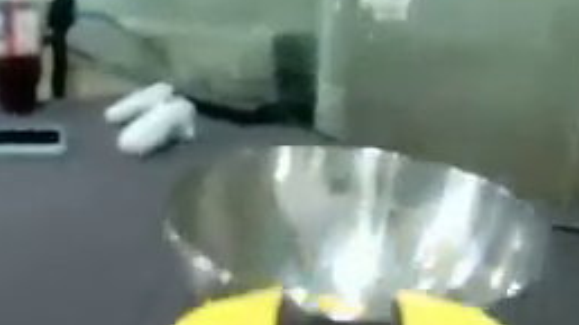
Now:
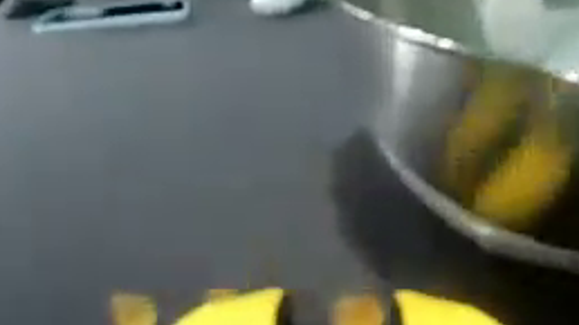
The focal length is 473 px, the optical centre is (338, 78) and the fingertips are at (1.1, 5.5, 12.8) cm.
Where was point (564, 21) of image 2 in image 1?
[343, 205]
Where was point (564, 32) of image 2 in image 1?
[341, 214]
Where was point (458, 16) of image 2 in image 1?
[263, 205]
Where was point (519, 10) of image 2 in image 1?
[310, 196]
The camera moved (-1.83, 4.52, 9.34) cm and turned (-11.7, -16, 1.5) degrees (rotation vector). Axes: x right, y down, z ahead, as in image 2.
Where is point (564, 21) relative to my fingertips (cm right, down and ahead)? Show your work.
Same point in image 1: (343, 205)
Lens distortion: too large to triangulate
Depth by eye ≈ 22.0 cm
Right of the camera ≈ 11.5 cm
Down from the camera ≈ -2.9 cm
From the fingertips = (right, down, depth) - fingertips = (11.5, -2.9, 22.0) - (1.1, 5.5, 12.8) = (10.4, -8.4, 9.2) cm
Between the fingers? no
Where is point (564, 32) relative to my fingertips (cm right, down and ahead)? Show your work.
Same point in image 1: (341, 214)
Lens distortion: too large to triangulate
Depth by eye ≈ 21.7 cm
Right of the camera ≈ 11.3 cm
Down from the camera ≈ -2.3 cm
From the fingertips = (right, down, depth) - fingertips = (11.3, -2.3, 21.7) - (1.1, 5.5, 12.8) = (10.2, -7.8, 8.9) cm
Between the fingers? no
